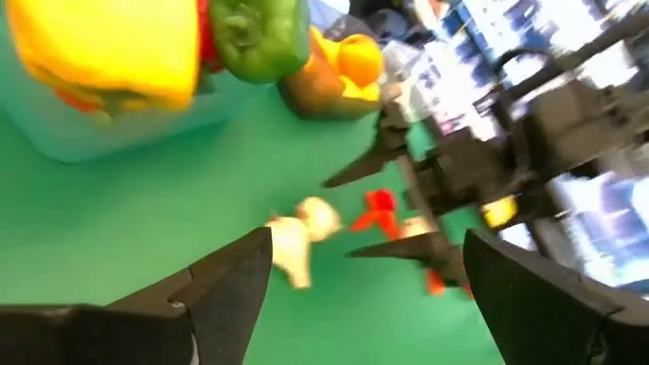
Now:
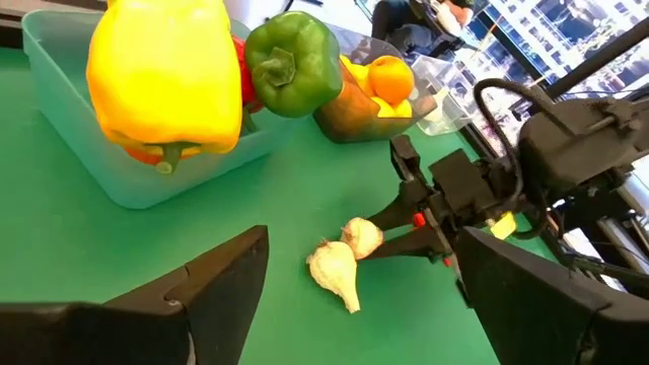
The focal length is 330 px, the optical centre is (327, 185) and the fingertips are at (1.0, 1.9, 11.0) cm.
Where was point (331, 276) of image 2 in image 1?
[279, 251]
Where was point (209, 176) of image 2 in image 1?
[156, 136]
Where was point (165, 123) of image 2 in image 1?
[104, 66]
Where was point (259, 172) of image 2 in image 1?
[213, 139]
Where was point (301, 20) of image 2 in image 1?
out of view
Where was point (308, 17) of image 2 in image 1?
out of view
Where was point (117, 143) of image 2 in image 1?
[42, 81]
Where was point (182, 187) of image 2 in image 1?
[123, 143]
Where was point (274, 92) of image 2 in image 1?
[236, 53]
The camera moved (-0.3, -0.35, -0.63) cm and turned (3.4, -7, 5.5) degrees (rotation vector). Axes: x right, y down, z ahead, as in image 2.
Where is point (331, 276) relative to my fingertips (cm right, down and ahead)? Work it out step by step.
Match in image 1: (279, 251)
Lens distortion: small
With the camera's turn undone = (279, 251) rotated by (-3.4, 7, -5.5) degrees = (327, 273)
Disparity in x = 327 − 331 = -4 px, too small to triangulate
Depth ≈ 27.2 cm
Right of the camera = (x − centre x) × depth / focal length = (331 − 327) × 27.2 / 330 = 0.3 cm
Down from the camera = (y − centre y) × depth / focal length = (276 − 185) × 27.2 / 330 = 7.5 cm
From the fingertips = (right, down, depth) − fingertips = (0.3, 7.5, 27.2) − (1.0, 1.9, 11.0) = (-0.7, 5.6, 16.2) cm
Would the fingertips close on that exact spot? no
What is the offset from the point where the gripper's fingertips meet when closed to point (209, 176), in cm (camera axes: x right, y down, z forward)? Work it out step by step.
Match in image 1: (156, 136)
Lens distortion: small
With the camera's turn undone = (156, 136) rotated by (-3.4, 7, -5.5) degrees = (202, 172)
Disparity in x = 202 − 209 = -7 px, too small to triangulate
Depth ≈ 26.7 cm
Right of the camera = (x − centre x) × depth / focal length = (209 − 327) × 26.7 / 330 = -9.5 cm
Down from the camera = (y − centre y) × depth / focal length = (176 − 185) × 26.7 / 330 = -0.7 cm
From the fingertips = (right, down, depth) − fingertips = (-9.5, -0.7, 26.7) − (1.0, 1.9, 11.0) = (-10.5, -2.6, 15.7) cm
Would the fingertips close on that exact spot? no
